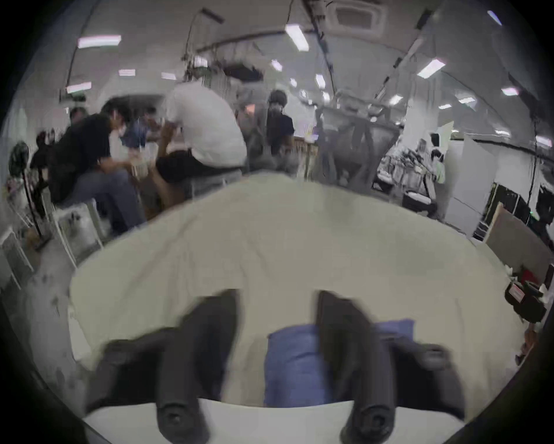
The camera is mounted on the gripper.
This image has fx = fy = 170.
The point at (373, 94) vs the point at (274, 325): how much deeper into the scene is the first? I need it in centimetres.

The additional distance from the camera to the point at (373, 94), beyond the point at (274, 325), is 461.9 cm.

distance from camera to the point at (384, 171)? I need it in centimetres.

The point at (384, 171) appears at a camera distance of 328.9 cm.

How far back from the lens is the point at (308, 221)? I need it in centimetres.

In this image, the depth of the point at (308, 221) is roughly 54.3 cm.

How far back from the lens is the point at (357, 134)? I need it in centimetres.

The camera sees the point at (357, 134) at a depth of 79.0 cm.

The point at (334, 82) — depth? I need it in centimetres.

Looking through the camera, the point at (334, 82) is about 515.5 cm away.

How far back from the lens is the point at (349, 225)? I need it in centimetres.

From where the picture was taken, the point at (349, 225) is about 55.8 cm away.

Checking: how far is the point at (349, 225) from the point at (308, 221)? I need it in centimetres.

The distance separating the point at (349, 225) and the point at (308, 221) is roughly 15.5 cm.

